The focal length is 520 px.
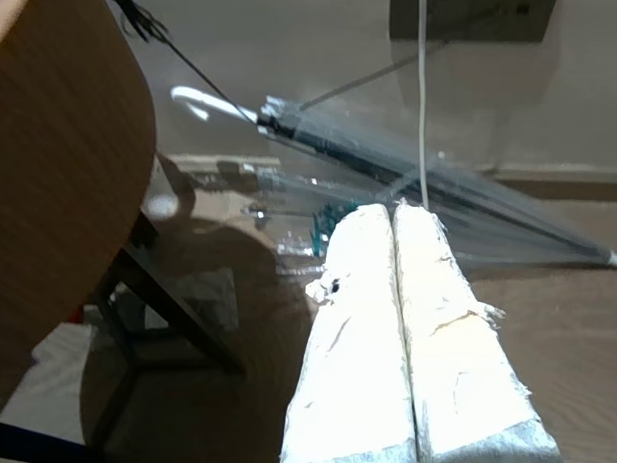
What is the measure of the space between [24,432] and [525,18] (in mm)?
703

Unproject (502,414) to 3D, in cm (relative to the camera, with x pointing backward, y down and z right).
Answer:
(-7.6, 2.8, 3.0)

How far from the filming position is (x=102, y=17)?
33.5 centimetres

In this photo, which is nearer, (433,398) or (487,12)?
(433,398)

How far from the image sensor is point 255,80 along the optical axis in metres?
0.708

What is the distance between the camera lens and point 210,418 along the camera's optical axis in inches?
29.70

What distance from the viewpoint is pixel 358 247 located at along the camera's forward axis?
3.96 inches

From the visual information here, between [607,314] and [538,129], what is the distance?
0.996ft

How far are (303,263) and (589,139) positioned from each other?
477mm

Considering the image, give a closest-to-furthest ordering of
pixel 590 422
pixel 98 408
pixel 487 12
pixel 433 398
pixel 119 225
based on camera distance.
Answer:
1. pixel 433 398
2. pixel 119 225
3. pixel 487 12
4. pixel 590 422
5. pixel 98 408

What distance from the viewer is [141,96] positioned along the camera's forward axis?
1.286 feet

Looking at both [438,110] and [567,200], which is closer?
[438,110]

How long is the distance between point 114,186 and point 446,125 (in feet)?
1.733

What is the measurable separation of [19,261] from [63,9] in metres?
0.137

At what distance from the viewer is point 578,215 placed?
32.94 inches

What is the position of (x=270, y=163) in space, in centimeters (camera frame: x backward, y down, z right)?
(-82.6, -10.6, -5.8)

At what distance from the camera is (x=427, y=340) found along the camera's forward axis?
86mm

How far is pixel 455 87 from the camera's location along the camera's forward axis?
2.209 feet

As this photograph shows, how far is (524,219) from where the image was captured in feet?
2.426

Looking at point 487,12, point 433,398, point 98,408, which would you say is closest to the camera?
point 433,398

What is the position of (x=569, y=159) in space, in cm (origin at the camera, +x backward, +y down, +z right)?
(-77.9, -11.3, 40.9)

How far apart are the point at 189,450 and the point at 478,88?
2.105 ft
